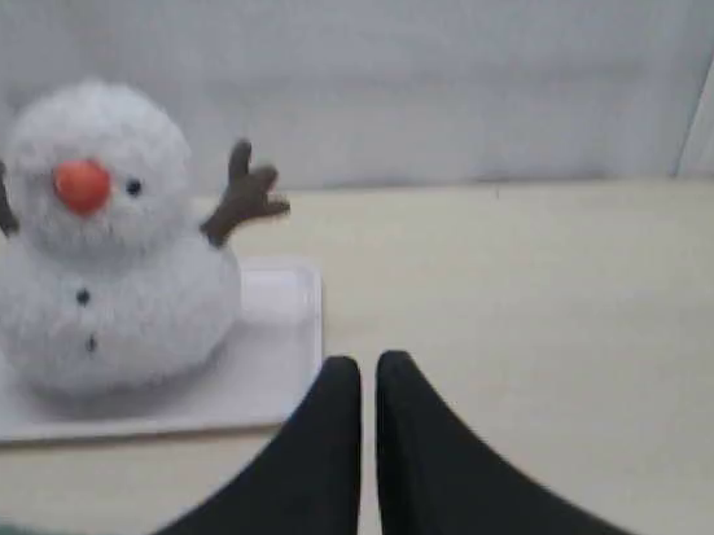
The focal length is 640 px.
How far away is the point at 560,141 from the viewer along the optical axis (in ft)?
2.294

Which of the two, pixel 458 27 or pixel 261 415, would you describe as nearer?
pixel 261 415

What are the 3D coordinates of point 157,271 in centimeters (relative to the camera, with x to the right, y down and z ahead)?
(-11.9, 0.2, 38.0)

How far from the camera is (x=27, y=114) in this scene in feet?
1.133

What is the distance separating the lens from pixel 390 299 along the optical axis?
1.752 feet

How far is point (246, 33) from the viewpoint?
0.636 metres

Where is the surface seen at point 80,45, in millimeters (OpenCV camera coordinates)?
(-279, -224, 640)

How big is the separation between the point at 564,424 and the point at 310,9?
449mm

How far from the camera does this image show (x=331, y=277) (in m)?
0.567

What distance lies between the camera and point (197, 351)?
1.360ft

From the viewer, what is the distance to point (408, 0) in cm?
62.2

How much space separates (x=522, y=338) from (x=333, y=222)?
0.829ft

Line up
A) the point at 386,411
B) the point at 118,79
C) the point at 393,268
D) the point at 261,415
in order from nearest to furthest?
the point at 386,411
the point at 261,415
the point at 393,268
the point at 118,79

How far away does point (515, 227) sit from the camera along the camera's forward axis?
64.4 centimetres

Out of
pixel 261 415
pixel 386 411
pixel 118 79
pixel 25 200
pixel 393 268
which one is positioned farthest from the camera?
pixel 118 79

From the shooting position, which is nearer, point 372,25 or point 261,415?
point 261,415

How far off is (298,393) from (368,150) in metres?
0.344

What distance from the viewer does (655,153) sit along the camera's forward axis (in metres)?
0.708

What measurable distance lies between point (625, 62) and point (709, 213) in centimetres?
17.5

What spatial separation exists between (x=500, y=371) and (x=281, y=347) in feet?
0.524

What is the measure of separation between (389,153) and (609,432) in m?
0.395

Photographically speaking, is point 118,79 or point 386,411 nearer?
point 386,411

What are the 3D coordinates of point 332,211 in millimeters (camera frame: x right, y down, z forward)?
(-27, -60, 685)
